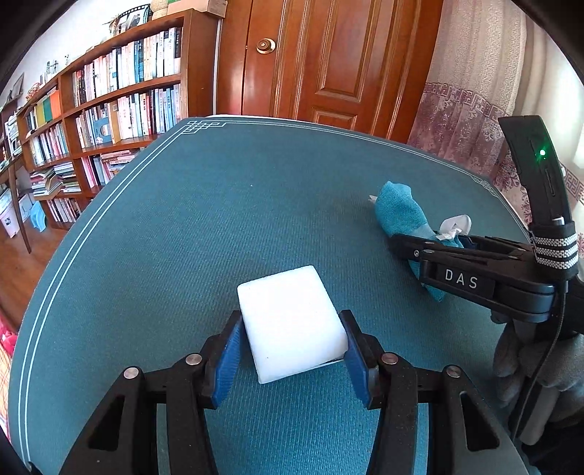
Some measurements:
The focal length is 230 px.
Input: If I'm looking through this camera, how far away is the spot at pixel (282, 416)? [cm] Roughly is fine. Write numbers in words.
Output: ten centimetres
Input: Which one is deeper in the image, the spot at pixel (230, 359) or the spot at pixel (212, 234)?
Output: the spot at pixel (212, 234)
Input: checking depth order, the spot at pixel (299, 145) or the spot at pixel (294, 88) nearer the camera?
Output: the spot at pixel (299, 145)
Input: Is the spot at pixel (155, 376) set back farther from the camera than the spot at pixel (172, 228)? Yes or no?
Output: no
